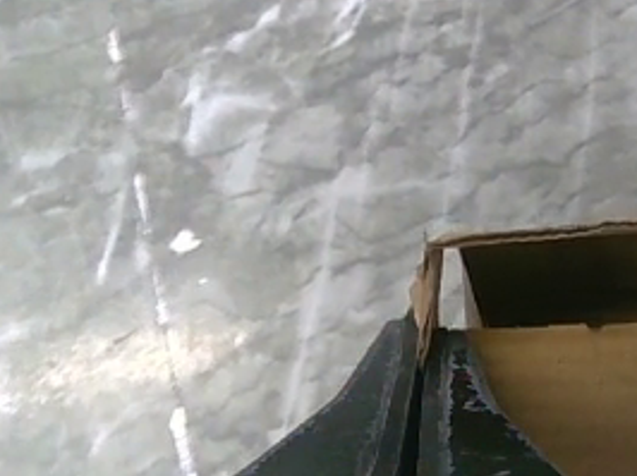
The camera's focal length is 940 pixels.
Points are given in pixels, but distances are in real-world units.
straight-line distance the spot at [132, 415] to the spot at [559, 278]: 12.1 cm
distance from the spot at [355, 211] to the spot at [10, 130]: 9.1 cm
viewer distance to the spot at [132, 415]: 24.1 cm
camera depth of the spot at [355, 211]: 24.9 cm
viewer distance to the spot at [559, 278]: 16.8 cm
